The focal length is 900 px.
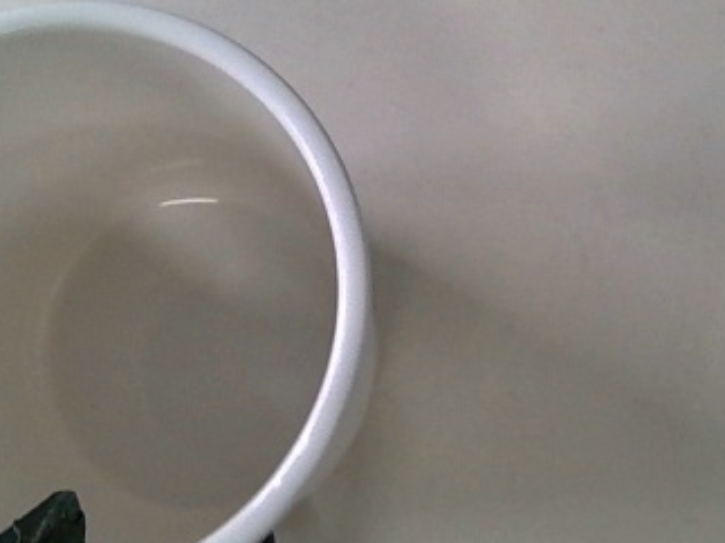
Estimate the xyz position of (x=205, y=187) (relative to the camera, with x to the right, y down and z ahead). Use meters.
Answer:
(-0.040, -0.021, 0.229)

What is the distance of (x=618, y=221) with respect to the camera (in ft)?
0.73

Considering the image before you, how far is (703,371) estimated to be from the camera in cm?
21.3

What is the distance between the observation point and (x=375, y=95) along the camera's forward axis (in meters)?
0.23

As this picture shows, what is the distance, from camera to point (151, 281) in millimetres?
224

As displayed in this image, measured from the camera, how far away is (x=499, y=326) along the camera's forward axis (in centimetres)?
21.9

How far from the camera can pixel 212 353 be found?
220 mm

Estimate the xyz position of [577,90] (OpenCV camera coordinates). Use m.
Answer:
(0.055, -0.046, 0.231)

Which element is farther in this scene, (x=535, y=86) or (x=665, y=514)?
(x=535, y=86)

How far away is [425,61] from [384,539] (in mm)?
121

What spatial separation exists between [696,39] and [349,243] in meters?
0.14

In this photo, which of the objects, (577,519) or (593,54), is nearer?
(577,519)

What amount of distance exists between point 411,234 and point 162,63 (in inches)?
3.60

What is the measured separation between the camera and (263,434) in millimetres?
215

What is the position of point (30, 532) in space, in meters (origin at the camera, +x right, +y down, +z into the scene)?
(-0.033, 0.026, 0.088)

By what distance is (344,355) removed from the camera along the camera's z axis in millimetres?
133

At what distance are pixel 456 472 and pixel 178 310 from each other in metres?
0.08

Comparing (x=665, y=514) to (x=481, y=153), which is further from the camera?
(x=481, y=153)

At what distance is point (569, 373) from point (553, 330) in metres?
0.01

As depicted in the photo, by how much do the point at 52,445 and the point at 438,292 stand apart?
99 millimetres

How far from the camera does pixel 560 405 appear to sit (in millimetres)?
214
